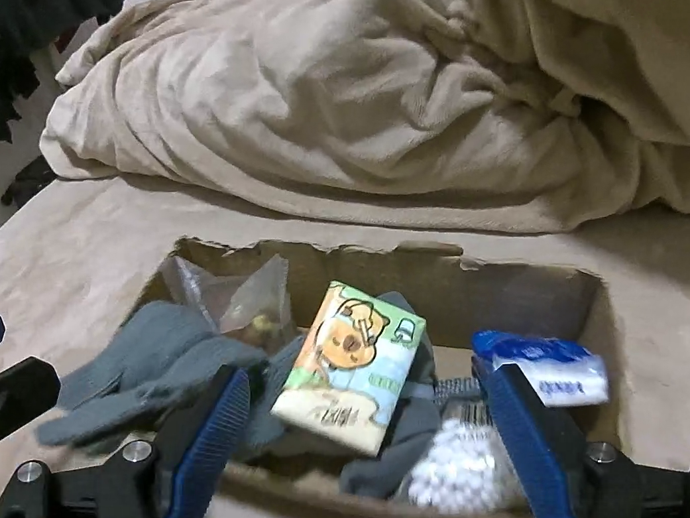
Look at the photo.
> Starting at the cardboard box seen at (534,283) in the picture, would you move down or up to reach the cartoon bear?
down
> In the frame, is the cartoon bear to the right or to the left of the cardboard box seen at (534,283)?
left
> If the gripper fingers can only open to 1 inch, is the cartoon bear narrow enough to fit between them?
no
